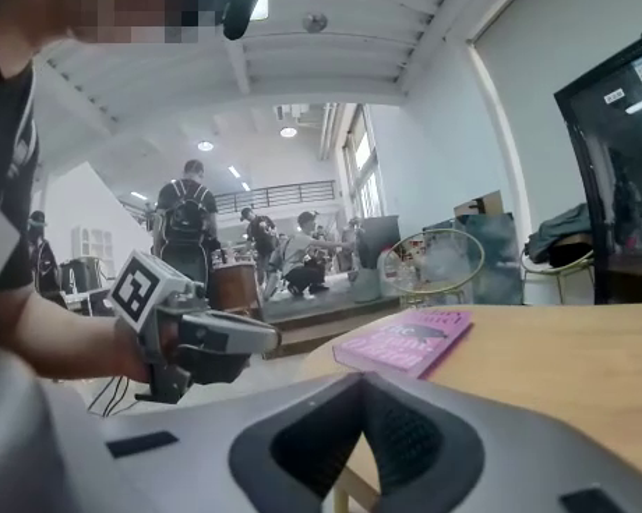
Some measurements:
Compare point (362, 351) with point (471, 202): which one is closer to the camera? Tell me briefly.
Looks like point (362, 351).
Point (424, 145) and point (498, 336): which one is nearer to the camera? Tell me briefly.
Closer: point (498, 336)
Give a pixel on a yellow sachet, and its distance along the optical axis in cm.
I don't see a yellow sachet.
